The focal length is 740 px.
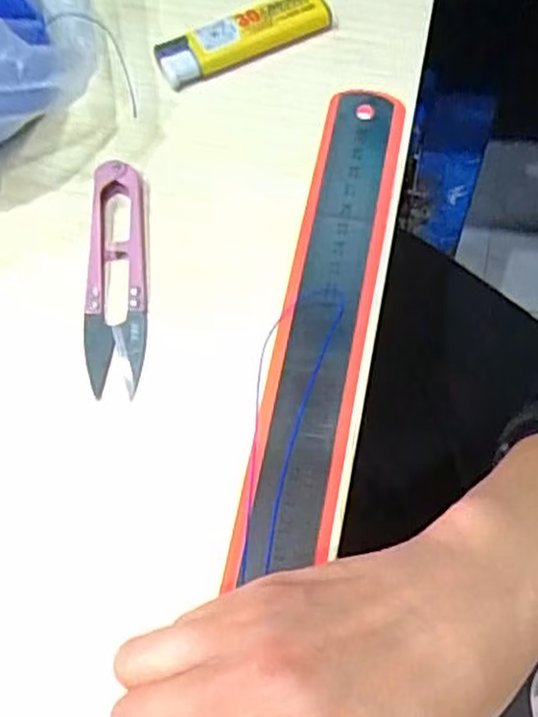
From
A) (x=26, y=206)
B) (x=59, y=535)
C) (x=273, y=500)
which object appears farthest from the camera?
(x=26, y=206)

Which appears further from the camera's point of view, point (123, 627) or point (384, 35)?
point (384, 35)

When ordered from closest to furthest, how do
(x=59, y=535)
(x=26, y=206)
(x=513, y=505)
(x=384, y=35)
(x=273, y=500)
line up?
(x=513, y=505) < (x=273, y=500) < (x=59, y=535) < (x=26, y=206) < (x=384, y=35)

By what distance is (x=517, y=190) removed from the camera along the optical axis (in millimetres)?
936

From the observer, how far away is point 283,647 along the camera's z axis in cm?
19.1

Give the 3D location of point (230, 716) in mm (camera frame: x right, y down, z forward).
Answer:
(-10, 94, 187)

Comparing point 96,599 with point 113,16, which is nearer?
point 96,599

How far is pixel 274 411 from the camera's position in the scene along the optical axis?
27.8cm

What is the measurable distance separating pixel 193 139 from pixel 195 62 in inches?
1.42

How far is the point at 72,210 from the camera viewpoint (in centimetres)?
33.0

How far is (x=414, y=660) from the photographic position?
0.624ft

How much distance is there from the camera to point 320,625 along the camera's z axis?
0.20 metres

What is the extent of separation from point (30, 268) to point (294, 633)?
0.652 ft

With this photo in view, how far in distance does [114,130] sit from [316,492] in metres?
0.19

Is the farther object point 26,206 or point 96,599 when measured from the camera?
point 26,206

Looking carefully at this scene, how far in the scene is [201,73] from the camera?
0.36 meters

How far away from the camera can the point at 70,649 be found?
0.934 ft

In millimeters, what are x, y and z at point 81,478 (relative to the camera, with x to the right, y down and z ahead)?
(-75, 49, 301)

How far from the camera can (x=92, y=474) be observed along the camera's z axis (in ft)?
0.99

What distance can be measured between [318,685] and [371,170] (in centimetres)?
22.3

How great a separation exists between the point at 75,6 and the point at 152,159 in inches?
2.45

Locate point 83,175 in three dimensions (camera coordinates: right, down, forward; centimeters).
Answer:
(-7.8, -7.6, 33.7)
